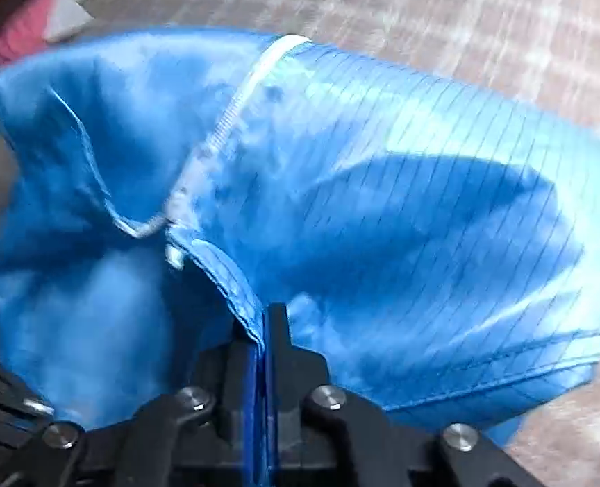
[request] Nearer to camera: the point at <532, 98>, or the point at <168, 475>?
[reply] I'd say the point at <168, 475>.
[request] Compute the depth of the point at <319, 376> in camera coordinates.
[reply] Estimated at 90 millimetres.
[request] Let me know the depth of the point at <283, 456>.
[reply] Depth: 69 millimetres.
[request] How much distance separates the camera from the point at <178, 440>?
[reply] Roughly 68 millimetres from the viewpoint.
[request] Work out how far the point at <319, 376> is from the point at <246, 401>.
[reply] 18 millimetres
